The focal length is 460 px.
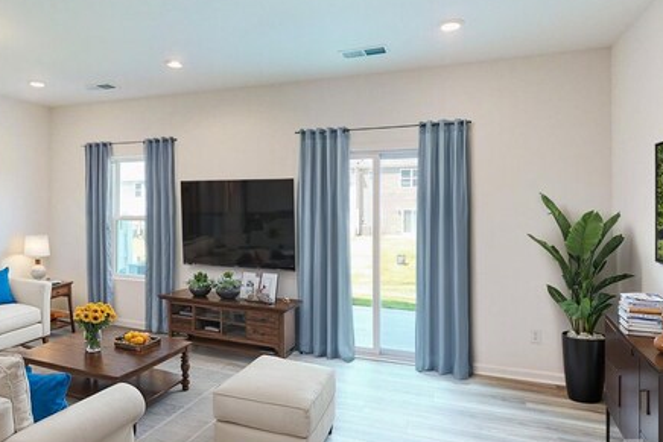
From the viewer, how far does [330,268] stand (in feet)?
15.0

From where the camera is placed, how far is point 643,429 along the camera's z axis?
8.08 ft

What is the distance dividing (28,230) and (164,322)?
7.15ft

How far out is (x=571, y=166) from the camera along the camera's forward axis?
13.1ft

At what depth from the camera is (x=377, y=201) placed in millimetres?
4561

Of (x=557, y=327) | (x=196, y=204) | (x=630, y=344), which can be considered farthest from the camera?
(x=196, y=204)

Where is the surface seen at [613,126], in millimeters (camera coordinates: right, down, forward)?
(2227, -759, 3854)

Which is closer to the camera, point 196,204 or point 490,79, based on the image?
point 490,79

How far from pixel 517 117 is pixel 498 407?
2360 millimetres

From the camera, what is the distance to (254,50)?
3723 mm

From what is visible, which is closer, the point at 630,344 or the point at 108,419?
the point at 108,419

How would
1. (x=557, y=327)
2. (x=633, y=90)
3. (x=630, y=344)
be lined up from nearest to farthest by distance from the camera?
1. (x=630, y=344)
2. (x=633, y=90)
3. (x=557, y=327)

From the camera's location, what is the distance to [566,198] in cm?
401

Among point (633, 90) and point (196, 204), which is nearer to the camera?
point (633, 90)

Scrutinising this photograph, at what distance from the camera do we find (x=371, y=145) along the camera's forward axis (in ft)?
14.7

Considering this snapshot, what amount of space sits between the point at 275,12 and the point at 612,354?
308 cm

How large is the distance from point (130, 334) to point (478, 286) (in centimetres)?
298

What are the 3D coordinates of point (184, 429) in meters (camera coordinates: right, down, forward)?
(-1.00, 1.40, 3.09)

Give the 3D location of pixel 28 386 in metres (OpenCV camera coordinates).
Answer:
(-1.23, 0.67, 1.80)

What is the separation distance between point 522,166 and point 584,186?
49 centimetres

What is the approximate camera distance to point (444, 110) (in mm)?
4258

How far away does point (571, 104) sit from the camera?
396 cm

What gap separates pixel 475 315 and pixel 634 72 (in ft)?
7.36
